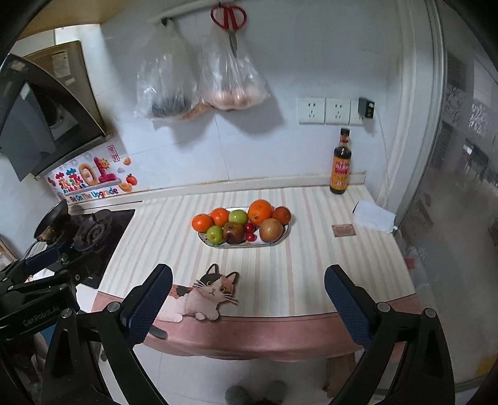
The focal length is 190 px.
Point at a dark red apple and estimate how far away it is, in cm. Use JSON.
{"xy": [233, 233], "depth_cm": 51.9}
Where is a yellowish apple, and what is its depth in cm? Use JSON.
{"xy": [271, 230], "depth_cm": 50.0}
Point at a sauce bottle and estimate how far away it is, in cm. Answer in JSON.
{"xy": [341, 164], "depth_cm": 57.6}
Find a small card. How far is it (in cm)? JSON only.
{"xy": [343, 231], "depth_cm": 54.5}
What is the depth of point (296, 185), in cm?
72.3
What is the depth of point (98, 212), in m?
0.72
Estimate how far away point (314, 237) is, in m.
0.55
